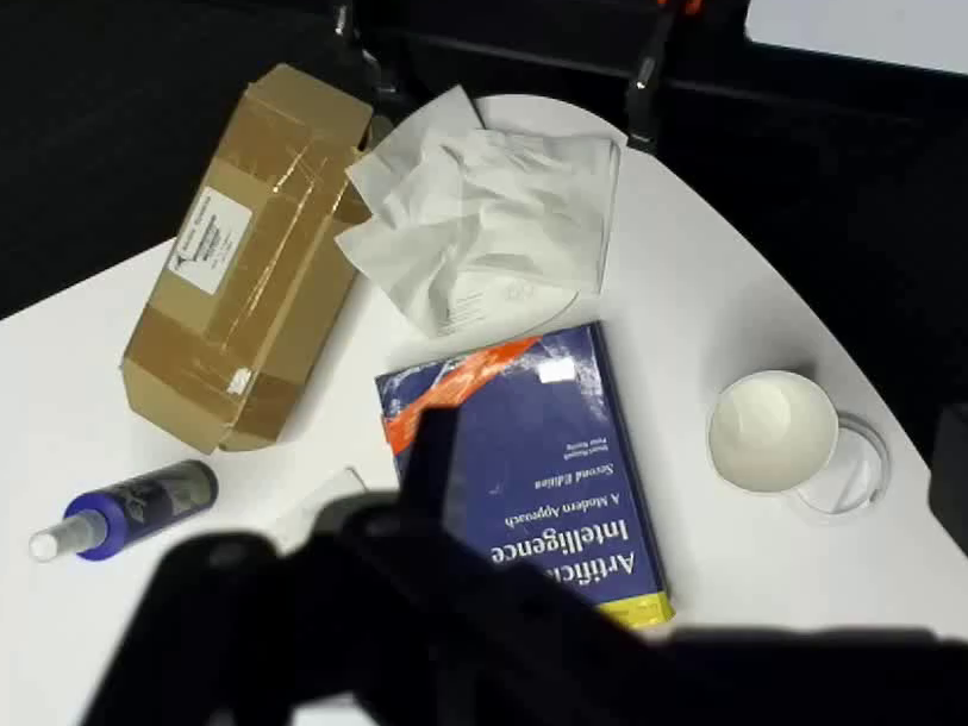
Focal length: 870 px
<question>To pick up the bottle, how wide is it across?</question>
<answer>0.046m, roughly.</answer>
